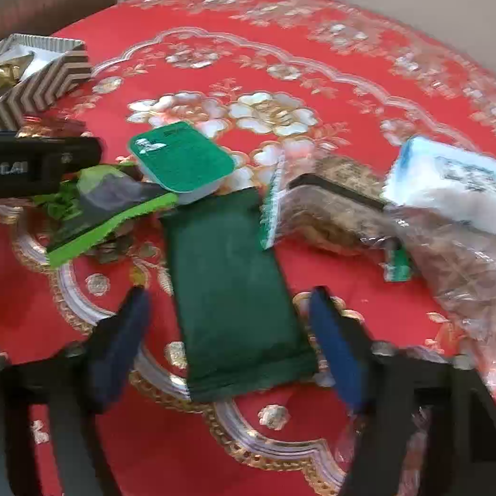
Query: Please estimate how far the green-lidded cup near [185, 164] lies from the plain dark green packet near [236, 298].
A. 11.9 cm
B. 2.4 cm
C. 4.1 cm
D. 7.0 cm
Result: D
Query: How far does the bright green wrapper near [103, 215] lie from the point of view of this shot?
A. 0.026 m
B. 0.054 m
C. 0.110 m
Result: C
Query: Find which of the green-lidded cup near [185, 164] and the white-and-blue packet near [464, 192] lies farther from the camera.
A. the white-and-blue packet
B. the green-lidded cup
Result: B
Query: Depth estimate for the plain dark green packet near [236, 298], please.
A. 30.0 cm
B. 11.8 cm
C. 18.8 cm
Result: B
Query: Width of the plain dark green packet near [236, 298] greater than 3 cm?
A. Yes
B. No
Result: A
